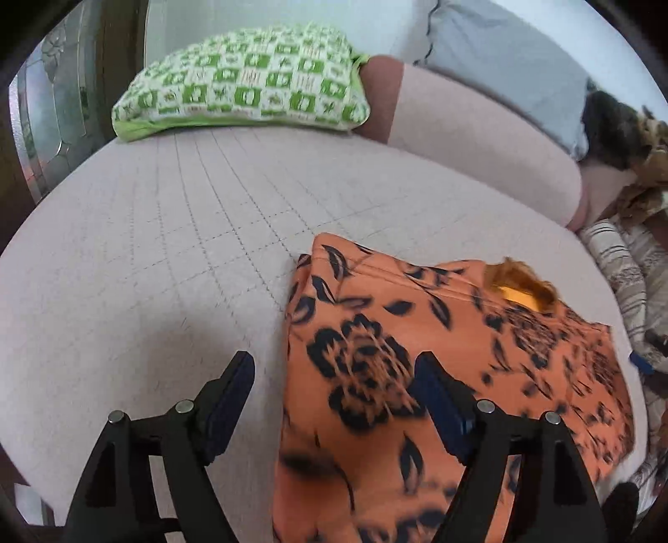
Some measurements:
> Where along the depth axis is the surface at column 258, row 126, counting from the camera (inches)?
16 inches
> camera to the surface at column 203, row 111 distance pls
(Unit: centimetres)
32 centimetres
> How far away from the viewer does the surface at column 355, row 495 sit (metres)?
0.10 metres
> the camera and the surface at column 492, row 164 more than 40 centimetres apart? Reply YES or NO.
YES
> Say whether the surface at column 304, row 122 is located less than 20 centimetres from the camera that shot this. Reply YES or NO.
NO
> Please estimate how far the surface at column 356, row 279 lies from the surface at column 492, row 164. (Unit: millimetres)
552 millimetres
